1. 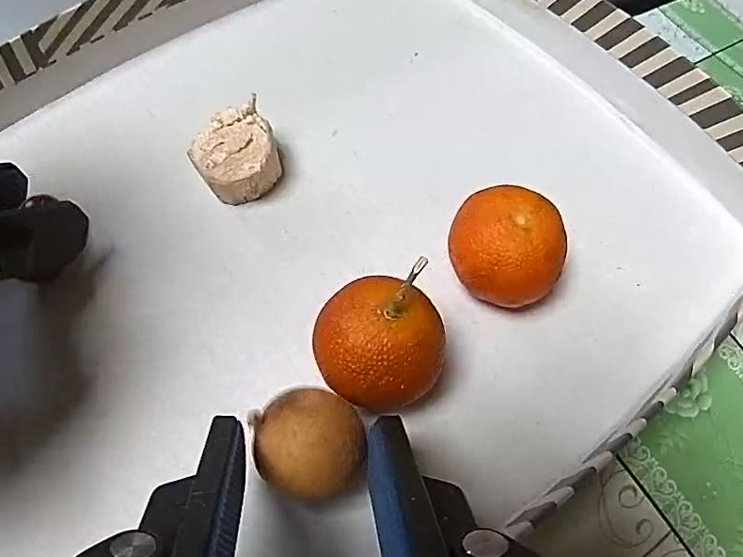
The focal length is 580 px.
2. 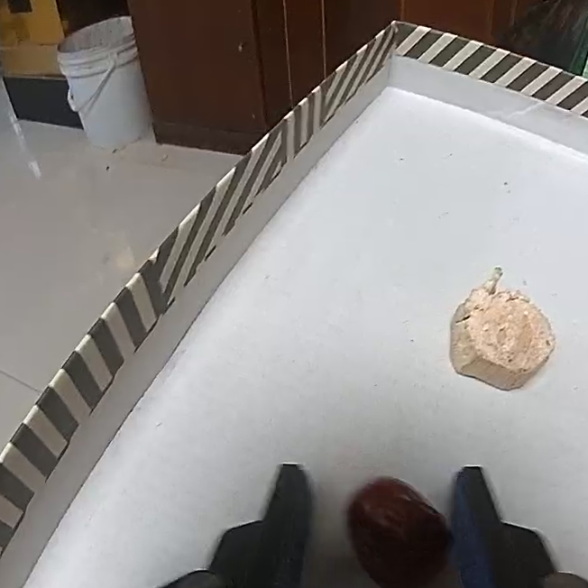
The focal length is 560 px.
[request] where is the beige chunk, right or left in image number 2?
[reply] Right.
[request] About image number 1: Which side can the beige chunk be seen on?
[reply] Left.
